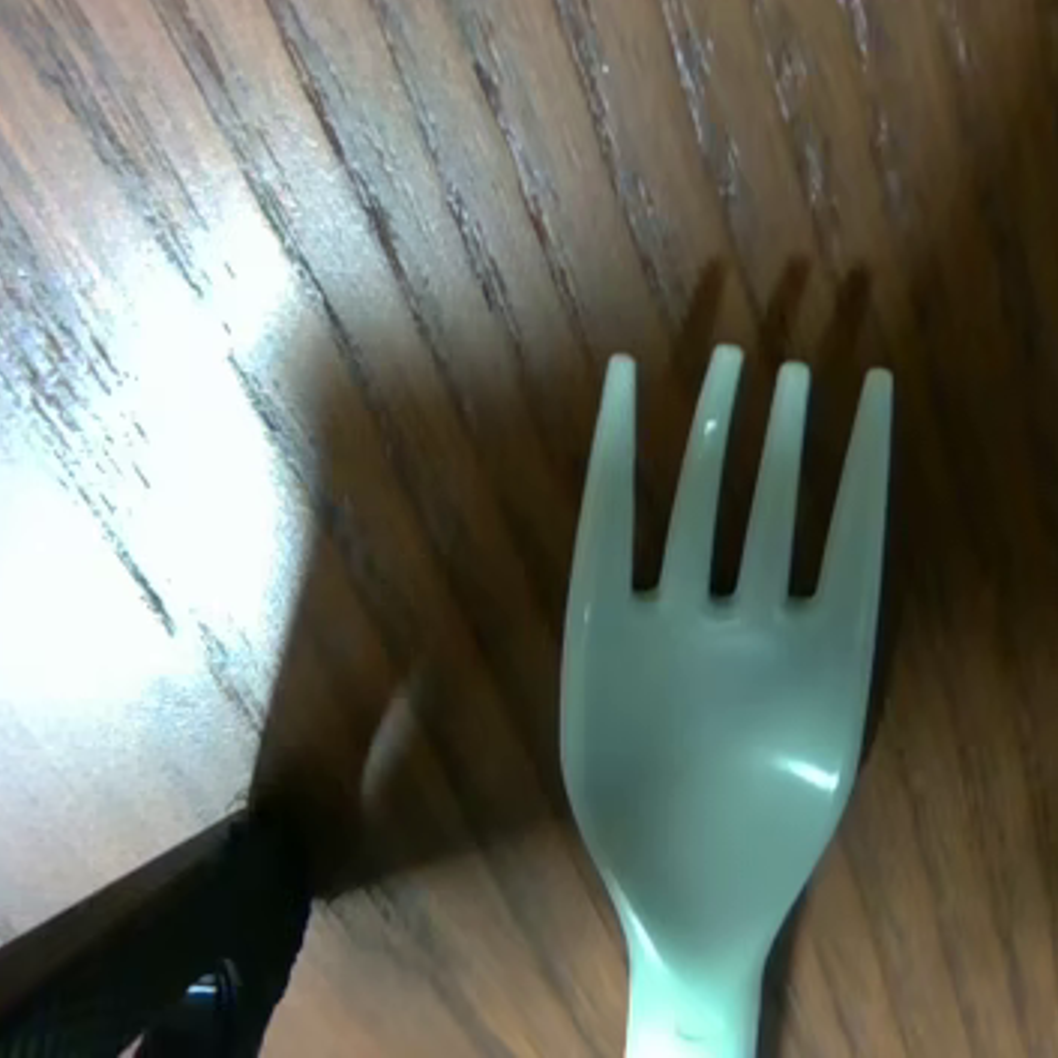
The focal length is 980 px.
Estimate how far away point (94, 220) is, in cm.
6.9
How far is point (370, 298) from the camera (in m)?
0.071
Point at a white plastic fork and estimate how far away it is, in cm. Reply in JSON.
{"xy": [711, 684], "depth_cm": 8.0}
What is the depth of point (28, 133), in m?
0.066
